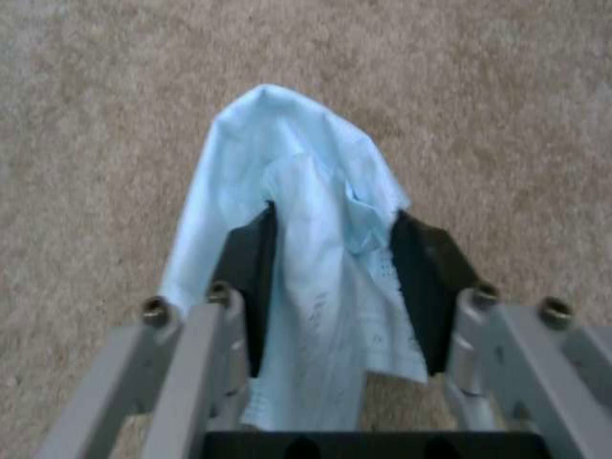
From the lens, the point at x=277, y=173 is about 5 inches away.
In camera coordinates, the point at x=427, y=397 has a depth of 5 inches.
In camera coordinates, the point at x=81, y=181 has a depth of 5 inches.
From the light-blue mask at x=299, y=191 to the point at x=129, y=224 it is 3 inches.
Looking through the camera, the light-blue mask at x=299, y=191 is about 5 inches away.
